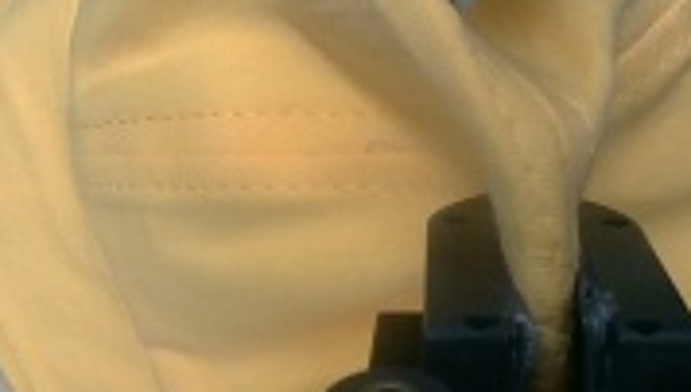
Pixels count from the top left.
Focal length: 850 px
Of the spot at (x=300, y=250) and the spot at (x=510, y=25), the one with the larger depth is the spot at (x=300, y=250).
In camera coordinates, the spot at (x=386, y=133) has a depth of 13.0 centimetres.
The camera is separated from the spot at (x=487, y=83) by 9.1 centimetres.
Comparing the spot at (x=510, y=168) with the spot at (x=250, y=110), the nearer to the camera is the spot at (x=510, y=168).
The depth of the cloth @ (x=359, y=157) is 13.4 centimetres.
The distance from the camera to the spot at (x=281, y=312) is 14.8 centimetres.
